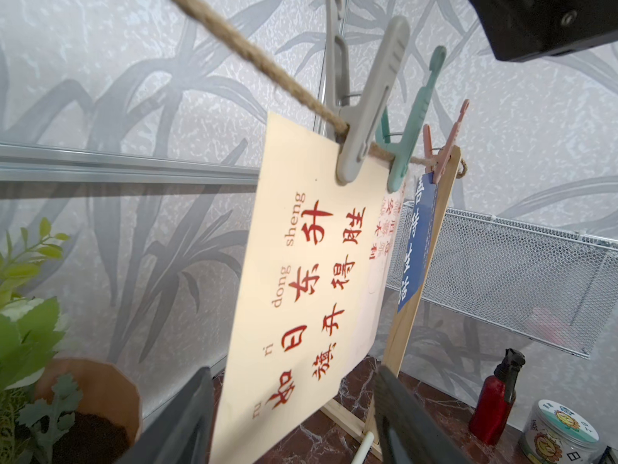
**Question:** Pixel column 490, row 427 vs pixel column 134, row 249, which is nearer the lens?
**Answer:** pixel column 134, row 249

**Question:** Pixel column 534, row 90 vs pixel column 184, row 440, which is nearer the lens?
**Answer:** pixel column 184, row 440

**Question:** Pixel column 429, row 408 vs pixel column 159, row 387, which is nearer the lens?
**Answer:** pixel column 159, row 387

**Question:** From the camera's point of view, is pixel column 555, row 343 more than 0.8 meters away?
**Answer:** no

**Question:** If I drew a straight line from pixel column 555, row 343 to pixel column 184, row 440, how long would it be?
**Answer:** about 0.646 meters

**Question:** How far do you reckon pixel column 159, row 387 is from pixel column 490, row 427?
**Answer:** about 0.612 meters

